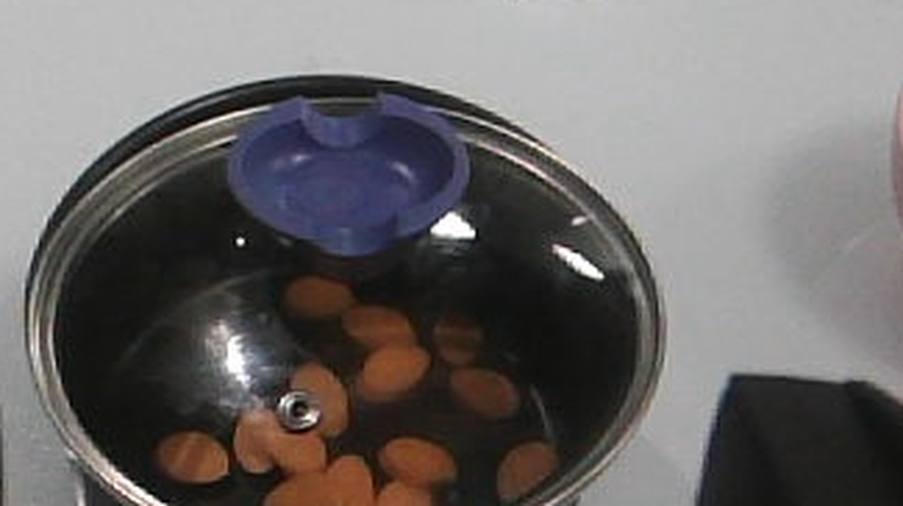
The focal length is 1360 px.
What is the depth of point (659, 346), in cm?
35.6
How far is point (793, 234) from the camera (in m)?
0.506
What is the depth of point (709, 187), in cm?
52.3
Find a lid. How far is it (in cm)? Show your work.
Pixel: (345, 329)
Edges: (29, 322), (659, 322)
Size in the image = 659 - 29 = 630 px
True size ≈ 17.0 cm
Depth = focal length × true size / size in the image = 1360 × 17.0 / 630 = 36.7 cm
